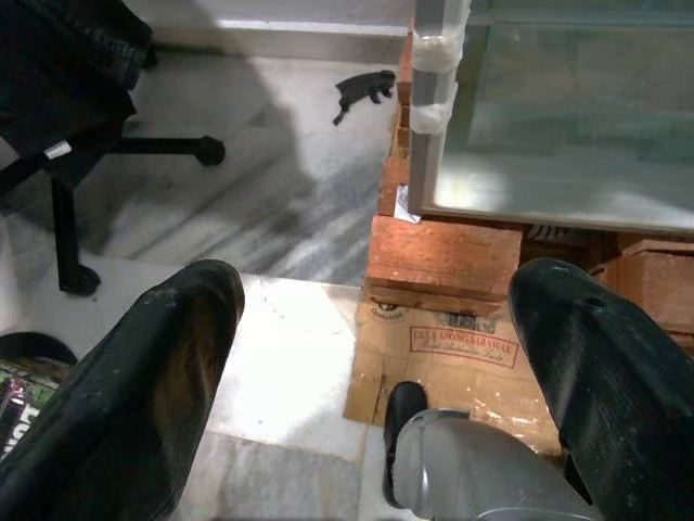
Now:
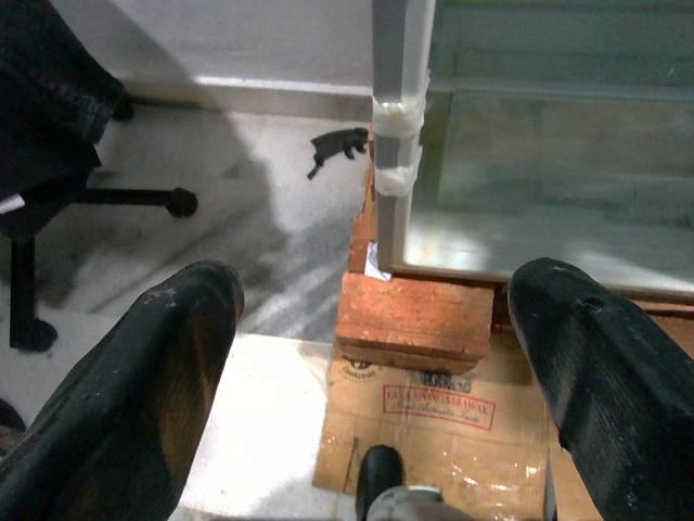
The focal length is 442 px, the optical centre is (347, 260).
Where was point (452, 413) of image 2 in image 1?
[477, 352]
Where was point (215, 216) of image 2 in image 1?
[243, 164]
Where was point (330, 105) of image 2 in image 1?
[355, 47]
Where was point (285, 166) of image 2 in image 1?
[311, 112]
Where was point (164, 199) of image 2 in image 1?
[192, 147]
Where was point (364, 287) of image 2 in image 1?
[394, 229]
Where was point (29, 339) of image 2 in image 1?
[76, 283]
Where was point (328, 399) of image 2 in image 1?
[356, 339]
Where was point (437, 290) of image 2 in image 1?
[465, 232]
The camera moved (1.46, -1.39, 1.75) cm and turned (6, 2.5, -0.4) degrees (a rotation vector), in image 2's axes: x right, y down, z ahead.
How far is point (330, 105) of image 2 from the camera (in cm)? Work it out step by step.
Same point in image 1: (355, 47)
Lens distortion: small
Corrected for the turn = (355, 47) rotated by (-6, -2.5, 0.4) degrees = (337, 101)
Disparity in x = 337 - 330 = 7 px, too small to triangulate
Depth ≈ 91.1 cm
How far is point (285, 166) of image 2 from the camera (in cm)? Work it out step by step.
Same point in image 1: (311, 112)
Lens distortion: small
Corrected for the turn = (311, 112) rotated by (-6, -2.5, 0.4) degrees = (294, 161)
Disparity in x = 294 - 285 = 9 px, too small to triangulate
Depth ≈ 90.6 cm
